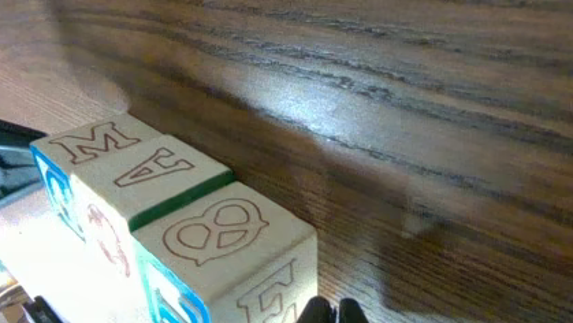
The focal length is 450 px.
Q1. Please determine whether the surface at (222,153) is closer to the camera than the surface at (11,178).
A1. yep

Q2. Depth of the surface at (514,226) from the viewer in centimeters?
A2. 6.6 centimetres

Q3. Tell me the distance from the camera to the surface at (178,151). Measure in centimeters.
A3. 12.8 centimetres

Q4. distance from camera to the surface at (397,103) in centimeters?
A4. 7.4 centimetres

Q5. Where along the depth axis is the surface at (371,65), counting from the camera in centimeters?
A5. 7.6 centimetres

Q6. how far away is the surface at (514,226) from the surface at (397,103)
Measure in centimeters.
A6. 2.7 centimetres

Q7. If you measured straight from the surface at (11,178) to the surface at (222,153) with a ruler, what would you get in centimeters?
A7. 7.6 centimetres

Q8. What distance is the surface at (157,174) from the camera at in centimeters?
A8. 11.7 centimetres

